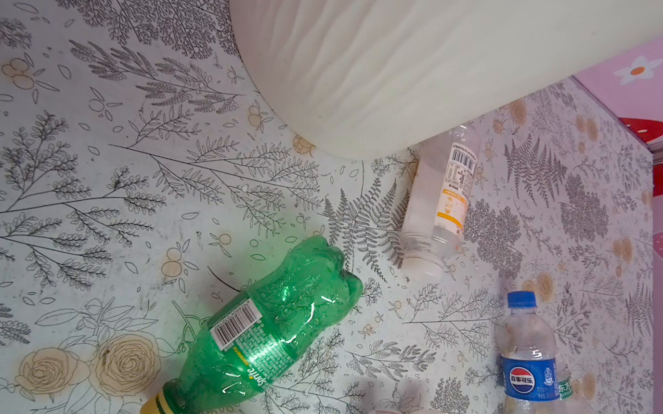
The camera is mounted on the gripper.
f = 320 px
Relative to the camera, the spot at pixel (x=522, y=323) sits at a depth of 13.9 inches.
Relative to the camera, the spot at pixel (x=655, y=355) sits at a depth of 23.5 inches.
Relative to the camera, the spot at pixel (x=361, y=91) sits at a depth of 8.5 inches.
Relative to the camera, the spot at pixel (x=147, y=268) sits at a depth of 9.3 inches.
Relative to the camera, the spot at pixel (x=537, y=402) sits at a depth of 12.7 inches.
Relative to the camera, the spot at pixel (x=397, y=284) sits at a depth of 12.9 inches.
